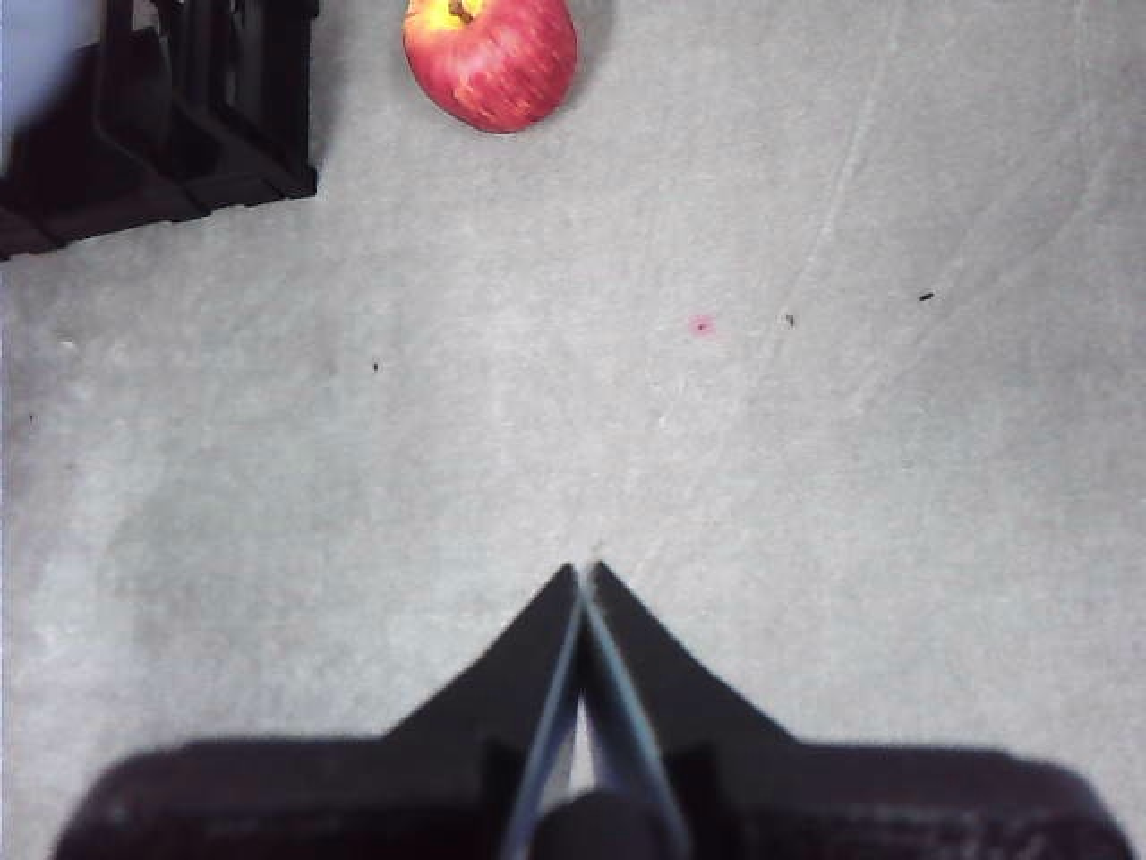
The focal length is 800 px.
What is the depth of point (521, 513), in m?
0.36
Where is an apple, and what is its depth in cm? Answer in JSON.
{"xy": [493, 60], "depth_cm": 34.3}
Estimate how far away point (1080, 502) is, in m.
0.30
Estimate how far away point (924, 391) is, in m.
0.33
